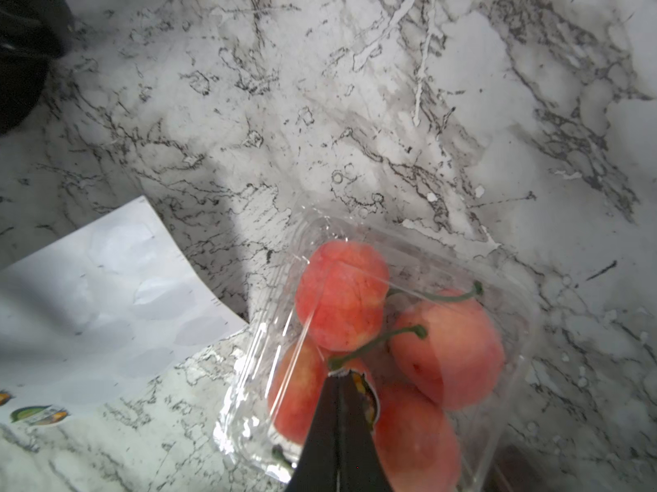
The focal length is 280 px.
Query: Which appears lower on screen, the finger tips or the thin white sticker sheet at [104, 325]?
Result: the finger tips
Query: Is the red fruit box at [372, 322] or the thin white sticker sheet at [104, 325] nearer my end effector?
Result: the red fruit box
